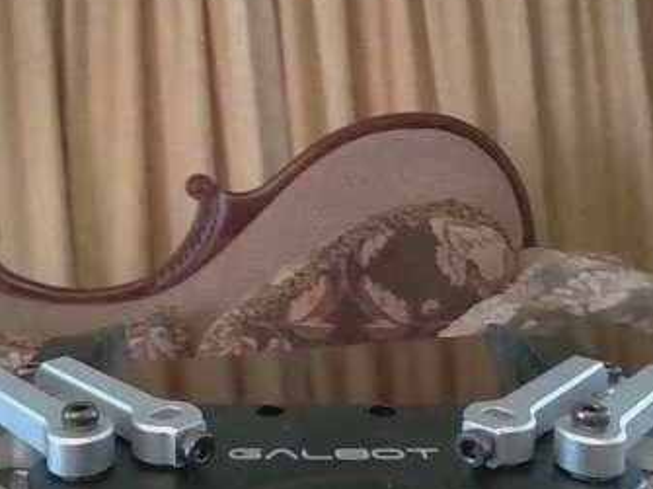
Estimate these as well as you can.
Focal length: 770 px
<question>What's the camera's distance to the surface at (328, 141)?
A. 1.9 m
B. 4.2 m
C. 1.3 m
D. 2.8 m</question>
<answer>A. 1.9 m</answer>
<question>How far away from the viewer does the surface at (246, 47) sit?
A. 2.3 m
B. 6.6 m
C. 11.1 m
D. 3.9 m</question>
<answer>A. 2.3 m</answer>
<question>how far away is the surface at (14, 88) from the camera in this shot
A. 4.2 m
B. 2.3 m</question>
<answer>B. 2.3 m</answer>
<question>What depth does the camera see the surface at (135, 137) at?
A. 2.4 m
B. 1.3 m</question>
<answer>A. 2.4 m</answer>
